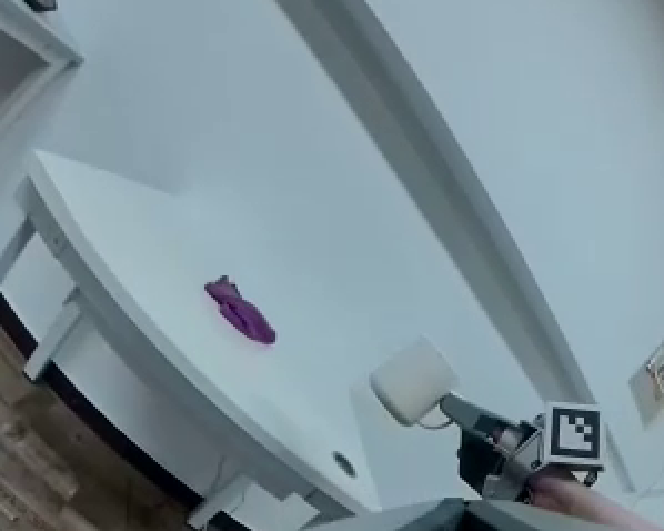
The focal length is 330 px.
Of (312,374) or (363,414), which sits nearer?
(312,374)

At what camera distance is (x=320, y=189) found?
1.040 meters

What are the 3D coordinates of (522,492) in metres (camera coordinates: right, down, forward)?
(0.179, 0.229, 0.250)

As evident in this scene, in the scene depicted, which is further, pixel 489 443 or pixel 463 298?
pixel 463 298

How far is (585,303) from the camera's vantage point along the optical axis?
0.956m

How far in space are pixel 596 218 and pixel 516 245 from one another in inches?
14.37

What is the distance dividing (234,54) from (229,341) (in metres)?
0.857

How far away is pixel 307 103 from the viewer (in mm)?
1027

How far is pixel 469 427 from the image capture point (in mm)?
313

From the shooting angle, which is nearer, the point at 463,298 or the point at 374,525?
the point at 374,525

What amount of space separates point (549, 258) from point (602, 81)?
2.384 ft

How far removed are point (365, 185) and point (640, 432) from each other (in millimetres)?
1689

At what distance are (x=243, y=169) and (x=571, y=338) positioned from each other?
1.204 meters

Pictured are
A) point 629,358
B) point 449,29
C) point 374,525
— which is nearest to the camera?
point 374,525

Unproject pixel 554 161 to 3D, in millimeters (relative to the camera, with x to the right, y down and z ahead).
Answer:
(677, -373, 926)

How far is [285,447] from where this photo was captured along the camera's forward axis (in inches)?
18.79

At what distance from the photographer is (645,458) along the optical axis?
3.375ft

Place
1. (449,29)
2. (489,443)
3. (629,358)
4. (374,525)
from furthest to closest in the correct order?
1. (629,358)
2. (449,29)
3. (489,443)
4. (374,525)

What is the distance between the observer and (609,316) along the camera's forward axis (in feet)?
3.174

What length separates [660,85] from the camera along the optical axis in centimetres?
93.6

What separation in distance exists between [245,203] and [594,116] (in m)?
1.180

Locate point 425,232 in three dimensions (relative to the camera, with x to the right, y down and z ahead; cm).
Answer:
(28.8, -11.2, 105.6)

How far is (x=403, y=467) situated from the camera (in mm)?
1104
